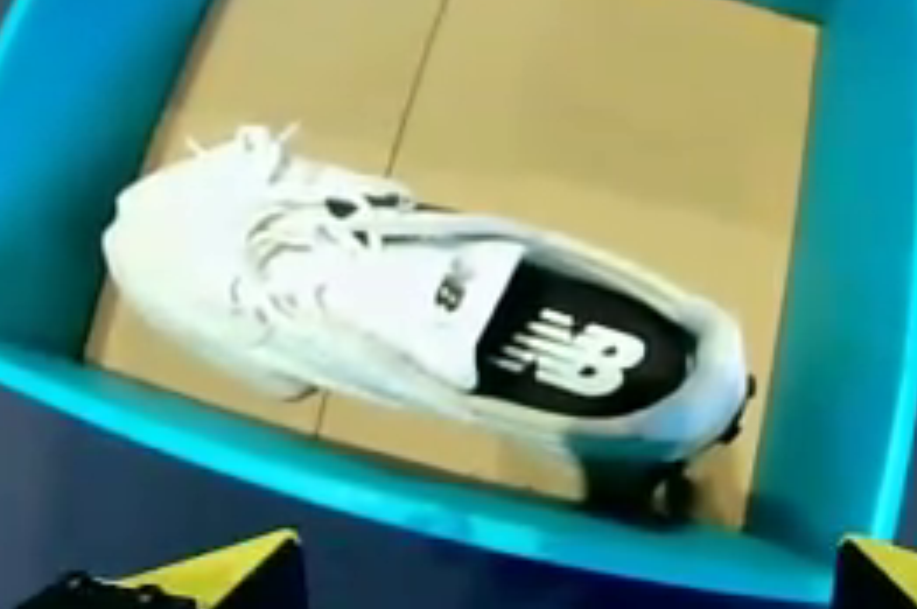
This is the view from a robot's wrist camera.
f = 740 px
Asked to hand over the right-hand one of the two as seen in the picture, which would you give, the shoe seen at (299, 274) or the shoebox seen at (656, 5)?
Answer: the shoebox
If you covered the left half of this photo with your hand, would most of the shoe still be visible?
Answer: no
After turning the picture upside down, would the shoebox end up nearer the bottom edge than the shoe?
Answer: yes
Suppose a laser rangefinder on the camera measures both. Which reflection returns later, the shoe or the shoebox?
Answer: the shoebox
